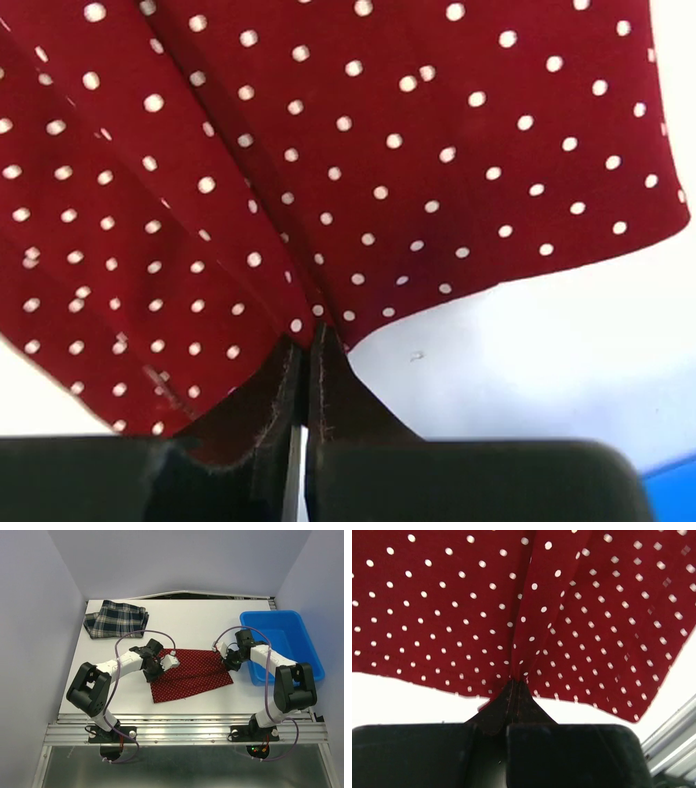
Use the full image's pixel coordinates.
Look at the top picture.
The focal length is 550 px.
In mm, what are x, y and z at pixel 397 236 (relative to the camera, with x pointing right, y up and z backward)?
(15, 7, -160)

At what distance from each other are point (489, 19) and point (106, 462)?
13.8 centimetres

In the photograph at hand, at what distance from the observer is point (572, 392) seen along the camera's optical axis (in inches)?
7.41

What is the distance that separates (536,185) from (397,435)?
0.335 feet

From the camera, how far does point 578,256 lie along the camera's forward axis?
168 mm

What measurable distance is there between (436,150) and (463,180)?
12 mm

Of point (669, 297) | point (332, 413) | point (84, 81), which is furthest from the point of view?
point (669, 297)

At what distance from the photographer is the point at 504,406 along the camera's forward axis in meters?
0.188

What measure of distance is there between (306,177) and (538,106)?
6.5cm

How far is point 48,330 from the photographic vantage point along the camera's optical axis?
162 mm

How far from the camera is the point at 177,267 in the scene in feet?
0.519

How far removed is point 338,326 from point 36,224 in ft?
0.301

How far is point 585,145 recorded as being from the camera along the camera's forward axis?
15.3 cm

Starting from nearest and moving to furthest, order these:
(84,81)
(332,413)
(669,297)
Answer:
(332,413), (84,81), (669,297)

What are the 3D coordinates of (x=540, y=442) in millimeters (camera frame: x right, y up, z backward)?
(12, -11, -34)

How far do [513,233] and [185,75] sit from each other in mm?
101

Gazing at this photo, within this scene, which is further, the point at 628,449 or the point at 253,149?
the point at 628,449

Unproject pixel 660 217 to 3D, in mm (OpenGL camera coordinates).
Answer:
(94, 13, -164)

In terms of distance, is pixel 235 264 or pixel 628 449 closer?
pixel 235 264

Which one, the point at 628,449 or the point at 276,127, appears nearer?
the point at 276,127

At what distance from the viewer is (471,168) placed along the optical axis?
15.3 centimetres

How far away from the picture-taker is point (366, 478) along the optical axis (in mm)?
32

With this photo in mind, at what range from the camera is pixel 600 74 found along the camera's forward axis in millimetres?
146
